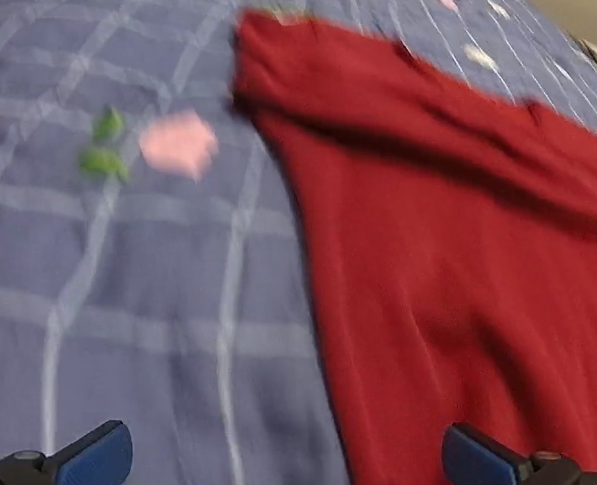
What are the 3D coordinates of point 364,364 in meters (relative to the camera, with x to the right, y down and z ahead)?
(0.026, 0.048, 0.188)

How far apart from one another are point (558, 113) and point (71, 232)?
1.855 feet

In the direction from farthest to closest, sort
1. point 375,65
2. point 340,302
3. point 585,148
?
point 585,148 > point 375,65 > point 340,302

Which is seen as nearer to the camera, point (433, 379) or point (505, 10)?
point (433, 379)

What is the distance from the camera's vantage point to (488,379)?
0.202 m

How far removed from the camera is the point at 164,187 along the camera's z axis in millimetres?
235

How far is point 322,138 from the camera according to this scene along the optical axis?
0.291 metres

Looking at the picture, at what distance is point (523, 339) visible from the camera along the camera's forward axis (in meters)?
0.210

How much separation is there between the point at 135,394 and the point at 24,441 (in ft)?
0.145

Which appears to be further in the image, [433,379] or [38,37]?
[38,37]

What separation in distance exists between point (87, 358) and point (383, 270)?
13.5cm

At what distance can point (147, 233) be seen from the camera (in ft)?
0.700

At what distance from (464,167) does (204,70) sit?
190mm

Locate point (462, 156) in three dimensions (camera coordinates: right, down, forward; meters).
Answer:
(0.110, -0.061, 0.316)

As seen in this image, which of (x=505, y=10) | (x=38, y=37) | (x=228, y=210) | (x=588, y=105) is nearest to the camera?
(x=228, y=210)

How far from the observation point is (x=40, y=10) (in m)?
0.318

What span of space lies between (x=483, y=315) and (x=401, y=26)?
0.448 meters

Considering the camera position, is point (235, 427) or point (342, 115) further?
point (342, 115)

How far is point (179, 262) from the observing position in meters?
0.207

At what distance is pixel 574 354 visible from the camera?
234 mm

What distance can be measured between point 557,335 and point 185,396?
0.656ft

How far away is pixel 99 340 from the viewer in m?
0.169

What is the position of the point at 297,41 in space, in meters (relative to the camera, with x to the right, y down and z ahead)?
(0.000, -0.162, 0.370)
